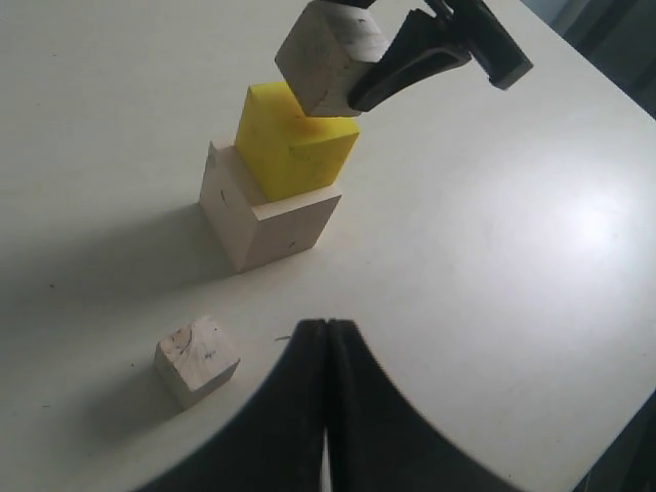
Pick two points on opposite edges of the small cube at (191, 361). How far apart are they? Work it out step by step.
Physical size ≈ 5.0 cm
Edges: (165, 380), (227, 337)
Size in the image = sqrt((227 - 165)^2 + (380 - 337)^2) = 75 px
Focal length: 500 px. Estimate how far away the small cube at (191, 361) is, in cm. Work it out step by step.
Depth = focal length * physical size / size in the image = 500 * 5.0 / 75 = 33.3 cm
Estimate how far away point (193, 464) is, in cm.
6.3
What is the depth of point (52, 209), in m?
0.40
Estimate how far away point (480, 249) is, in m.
0.53
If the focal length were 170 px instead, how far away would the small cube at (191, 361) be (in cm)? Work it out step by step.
Depth = focal length * physical size / size in the image = 170 * 5.0 / 75 = 11.3 cm
